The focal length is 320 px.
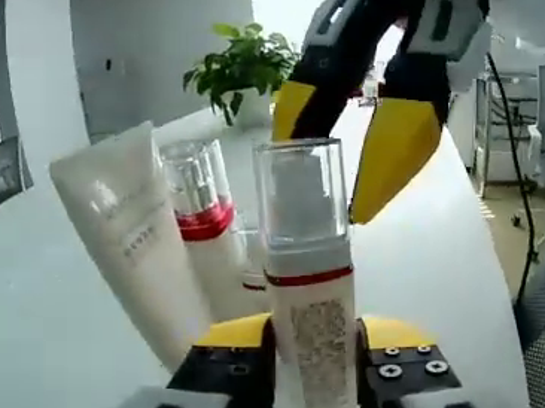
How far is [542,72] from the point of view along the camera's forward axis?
1.15 meters

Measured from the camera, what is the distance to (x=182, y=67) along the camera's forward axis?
106.78 inches

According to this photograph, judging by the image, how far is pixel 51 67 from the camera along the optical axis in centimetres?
242.0

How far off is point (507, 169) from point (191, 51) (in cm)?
276.5

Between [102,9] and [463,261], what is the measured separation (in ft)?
12.28

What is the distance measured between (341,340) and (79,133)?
3.52 m

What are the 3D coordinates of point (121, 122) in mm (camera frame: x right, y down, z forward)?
(-1835, -918, 3376)

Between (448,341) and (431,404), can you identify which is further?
(448,341)

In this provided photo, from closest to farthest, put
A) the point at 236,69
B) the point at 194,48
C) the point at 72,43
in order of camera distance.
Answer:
the point at 236,69 < the point at 194,48 < the point at 72,43

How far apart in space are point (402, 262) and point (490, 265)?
77 millimetres

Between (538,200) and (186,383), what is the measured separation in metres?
1.95

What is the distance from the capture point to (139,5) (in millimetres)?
2423

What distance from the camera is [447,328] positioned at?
6.90 inches

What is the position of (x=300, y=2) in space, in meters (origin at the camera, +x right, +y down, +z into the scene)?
(0.177, -1.565, 2.086)

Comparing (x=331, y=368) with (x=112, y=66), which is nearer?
(x=331, y=368)

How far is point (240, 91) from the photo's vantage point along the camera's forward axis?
908mm

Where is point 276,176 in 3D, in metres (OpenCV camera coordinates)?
(0.001, -0.007, 0.085)

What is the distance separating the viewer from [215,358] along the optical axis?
8.5cm

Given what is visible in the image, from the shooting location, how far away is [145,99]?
3.06 metres

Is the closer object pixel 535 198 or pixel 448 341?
pixel 448 341

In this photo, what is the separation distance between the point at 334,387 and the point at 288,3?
8.543 feet

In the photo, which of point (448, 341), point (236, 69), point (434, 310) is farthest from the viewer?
point (236, 69)

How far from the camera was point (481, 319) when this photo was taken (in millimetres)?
161
